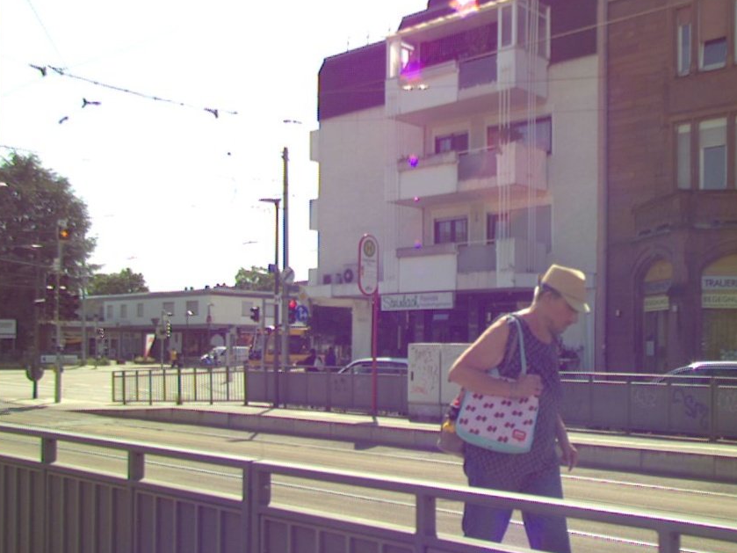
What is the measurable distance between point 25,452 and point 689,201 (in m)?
16.2

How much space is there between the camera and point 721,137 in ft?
76.3

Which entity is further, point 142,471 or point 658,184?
point 658,184

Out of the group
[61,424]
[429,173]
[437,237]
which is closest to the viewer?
[61,424]

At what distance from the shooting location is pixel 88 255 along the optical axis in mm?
79053

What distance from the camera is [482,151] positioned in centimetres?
2851

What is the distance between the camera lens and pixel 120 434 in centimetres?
1695

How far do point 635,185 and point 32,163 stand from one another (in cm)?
6721

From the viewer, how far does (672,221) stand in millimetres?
22319

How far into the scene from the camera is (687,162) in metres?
23.9

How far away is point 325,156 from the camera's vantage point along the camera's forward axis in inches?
1331

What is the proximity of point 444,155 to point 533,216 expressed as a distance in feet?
11.2

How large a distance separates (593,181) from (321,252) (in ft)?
38.5

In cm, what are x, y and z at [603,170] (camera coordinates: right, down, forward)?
(687, -299, 2538)

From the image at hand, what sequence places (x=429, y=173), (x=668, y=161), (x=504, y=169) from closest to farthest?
(x=668, y=161), (x=504, y=169), (x=429, y=173)

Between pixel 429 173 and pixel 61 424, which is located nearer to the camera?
pixel 61 424

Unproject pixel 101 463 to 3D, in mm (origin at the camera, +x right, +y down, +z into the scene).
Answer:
(-3748, 2565, 12422)

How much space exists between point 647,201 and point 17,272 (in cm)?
6774

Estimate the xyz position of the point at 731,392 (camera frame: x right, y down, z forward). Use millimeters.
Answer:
(5435, 1688, 12775)

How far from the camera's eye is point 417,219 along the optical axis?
3041cm

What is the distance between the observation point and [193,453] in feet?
44.9

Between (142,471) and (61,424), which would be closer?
(142,471)

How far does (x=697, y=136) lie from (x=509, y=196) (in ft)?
19.9
